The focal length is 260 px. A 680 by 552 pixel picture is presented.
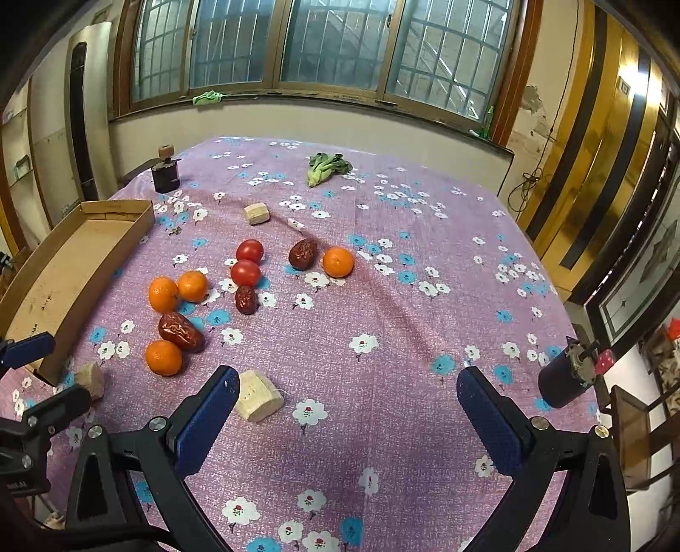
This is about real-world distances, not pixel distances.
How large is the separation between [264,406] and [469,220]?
49.8 cm

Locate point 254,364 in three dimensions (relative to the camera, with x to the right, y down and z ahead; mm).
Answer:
(-78, 61, 207)

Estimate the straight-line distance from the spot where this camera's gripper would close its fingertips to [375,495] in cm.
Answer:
11.3

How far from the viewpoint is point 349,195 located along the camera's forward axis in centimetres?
45.8

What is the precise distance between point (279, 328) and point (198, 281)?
9.7 cm

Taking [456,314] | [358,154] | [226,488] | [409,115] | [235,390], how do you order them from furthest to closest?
[409,115] > [358,154] > [456,314] > [226,488] > [235,390]

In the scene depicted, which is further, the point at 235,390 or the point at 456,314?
the point at 456,314

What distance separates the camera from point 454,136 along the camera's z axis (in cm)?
109.7

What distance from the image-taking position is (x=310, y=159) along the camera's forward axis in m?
0.567

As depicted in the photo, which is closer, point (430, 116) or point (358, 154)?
point (358, 154)

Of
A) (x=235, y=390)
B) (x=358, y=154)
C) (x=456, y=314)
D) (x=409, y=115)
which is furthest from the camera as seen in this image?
(x=409, y=115)

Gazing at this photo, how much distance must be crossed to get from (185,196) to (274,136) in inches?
42.68

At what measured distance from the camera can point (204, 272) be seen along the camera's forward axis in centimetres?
27.2

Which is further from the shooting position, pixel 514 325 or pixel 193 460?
pixel 514 325

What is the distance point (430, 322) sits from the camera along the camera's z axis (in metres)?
0.271

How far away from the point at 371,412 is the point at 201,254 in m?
0.266

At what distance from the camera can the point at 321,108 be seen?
3.598ft

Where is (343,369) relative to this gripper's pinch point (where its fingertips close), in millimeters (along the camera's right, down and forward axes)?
(-4, 30, 91)

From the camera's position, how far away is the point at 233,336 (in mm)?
222

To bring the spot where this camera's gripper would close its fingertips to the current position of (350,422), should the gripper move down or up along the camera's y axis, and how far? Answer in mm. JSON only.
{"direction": "down", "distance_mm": 65}

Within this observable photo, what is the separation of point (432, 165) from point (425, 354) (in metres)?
1.294

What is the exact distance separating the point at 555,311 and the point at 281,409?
0.414 m

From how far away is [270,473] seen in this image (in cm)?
14.8

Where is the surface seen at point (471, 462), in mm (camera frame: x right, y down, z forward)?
(105, 143, 168)

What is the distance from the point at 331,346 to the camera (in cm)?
23.4

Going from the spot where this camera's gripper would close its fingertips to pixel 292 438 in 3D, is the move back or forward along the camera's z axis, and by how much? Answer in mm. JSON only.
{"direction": "forward", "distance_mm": 41}

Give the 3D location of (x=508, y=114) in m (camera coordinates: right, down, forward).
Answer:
(0.839, -0.927, 0.922)
